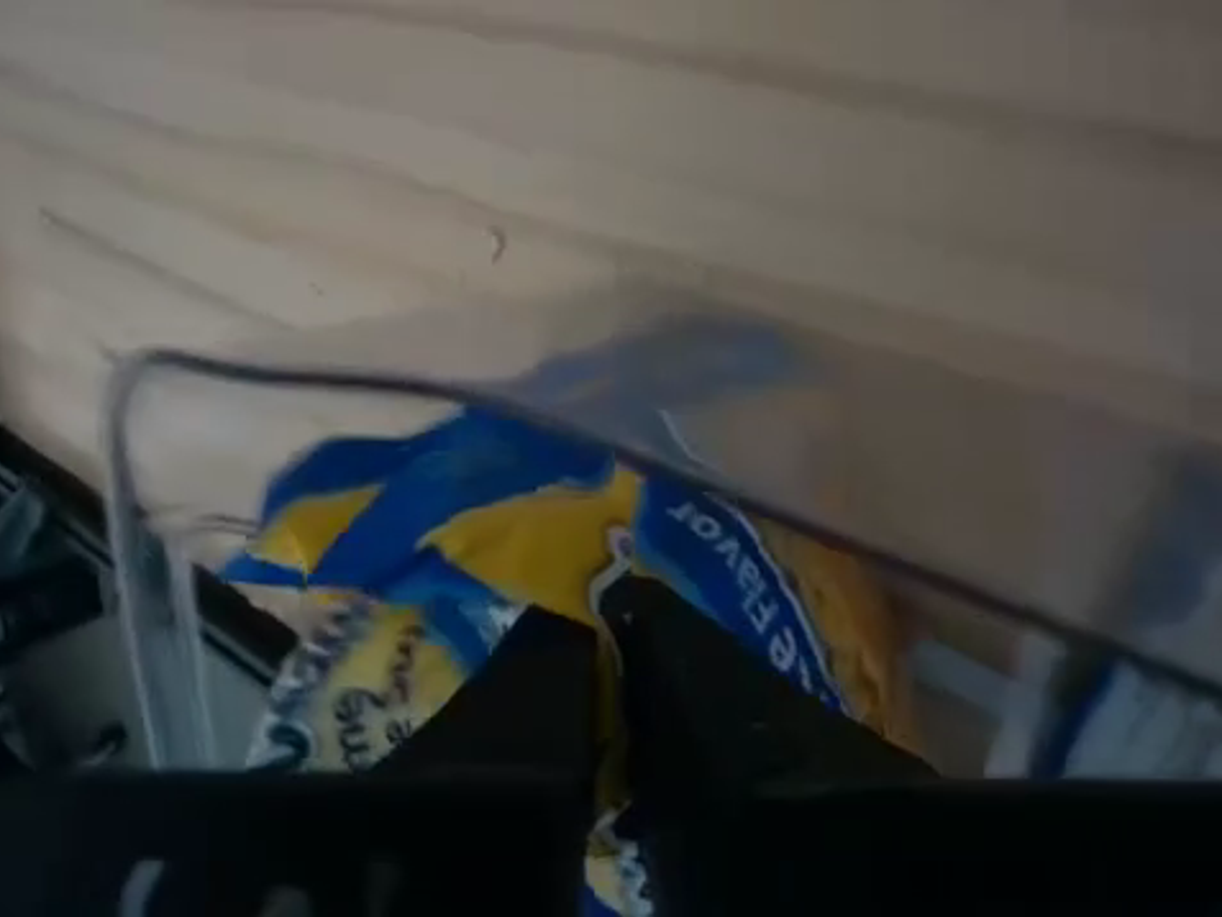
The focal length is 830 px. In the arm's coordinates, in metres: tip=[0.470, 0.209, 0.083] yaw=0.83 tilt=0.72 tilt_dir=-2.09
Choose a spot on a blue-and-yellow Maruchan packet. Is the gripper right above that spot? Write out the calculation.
Blue-and-yellow Maruchan packet: at (444, 523)
Spot straight below the gripper: (859, 417)
Gap right in the image ≈ -0.023 m
Gap up in the image ≈ 0.009 m (measured parallel to the ground, though from here the point appears below the landing spot)
Image right, in the arm's axes = (cos(yaw), sin(yaw)) = (cos(0.83), sin(0.83)) = (0.675, 0.738)
Image up, in the arm's axes = (-sin(yaw), cos(yaw)) = (-0.738, 0.675)
Move = gap right · image right + gap up · image up = -0.023 · (0.675, 0.738) + 0.009 · (-0.738, 0.675) = (-0.022, -0.011) m
Target = tip + move = (0.470, 0.209) + (-0.022, -0.011) = (0.448, 0.198) m
Length of the move = √((-0.022)² + (-0.011)²) = 0.025 m
Lined up (within 0.02 m)? 0.025 ≥ 0.02, so no
